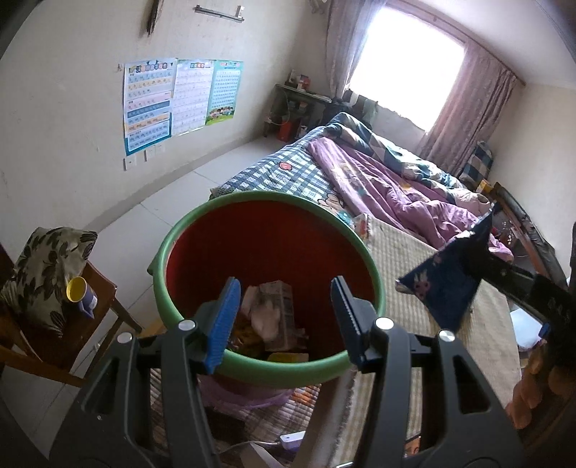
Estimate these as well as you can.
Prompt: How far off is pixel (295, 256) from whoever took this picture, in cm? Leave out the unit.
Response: 33.0

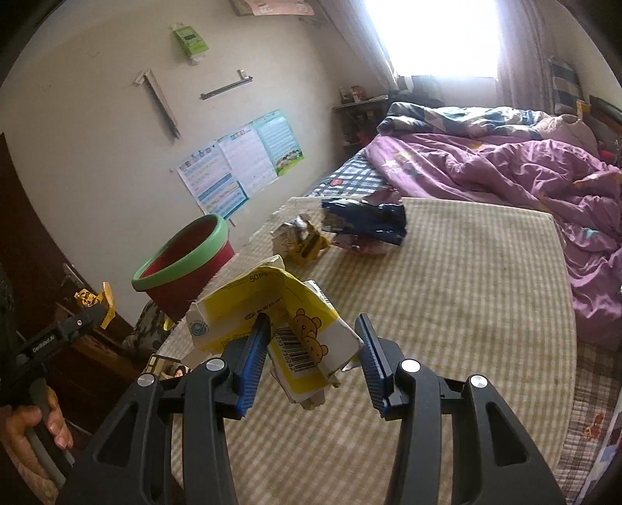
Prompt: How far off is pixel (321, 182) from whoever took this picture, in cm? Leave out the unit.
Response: 133.7

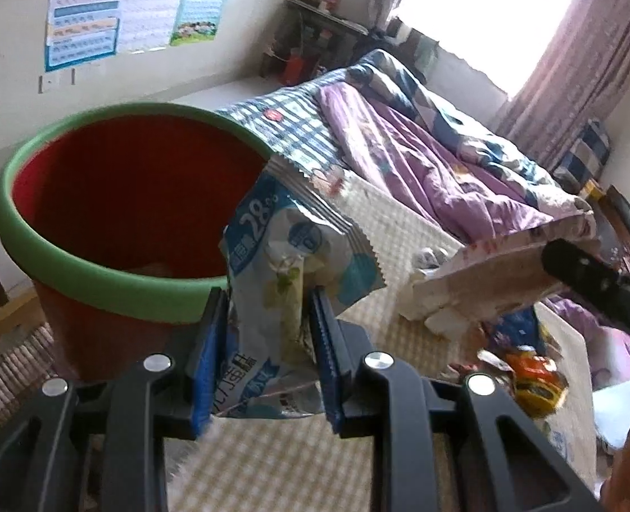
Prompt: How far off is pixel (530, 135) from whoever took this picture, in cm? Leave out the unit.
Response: 231.9

